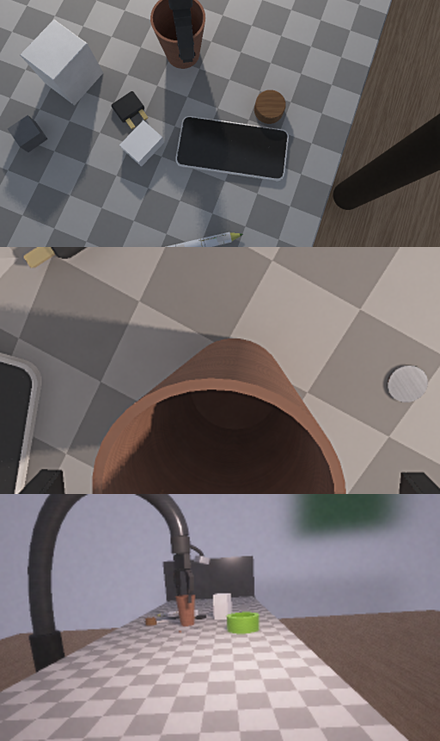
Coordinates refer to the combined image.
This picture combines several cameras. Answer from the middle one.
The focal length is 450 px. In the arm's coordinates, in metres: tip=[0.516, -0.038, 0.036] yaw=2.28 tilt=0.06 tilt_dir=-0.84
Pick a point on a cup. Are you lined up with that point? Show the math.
Cup: pixel (220, 477)
Going straight down, the gripper lands at: (239, 399)
Gap right in the picture ≈ -0.006 m
Gap up in the picture ≈ -0.020 m
Picture right, in the arm's axes = (cos(yaw), sin(yaw)) = (cos(2.28), sin(2.28)) = (-0.651, 0.759)
Picture up, in the arm's axes = (-sin(yaw), cos(yaw)) = (-0.759, -0.651)
Move = gap right × picture right + gap up × picture up = -0.006 × (-0.651, 0.759) + (-0.020) × (-0.759, -0.651) = (0.019, 0.008) m
Target = tip + move = (0.516, -0.038) + (0.019, 0.008) = (0.535, -0.030) m
Distance to move = √(0.019² + 0.008²) = 0.021 m
Lined up (within 0.02 m)? 0.021 ≥ 0.02, so no
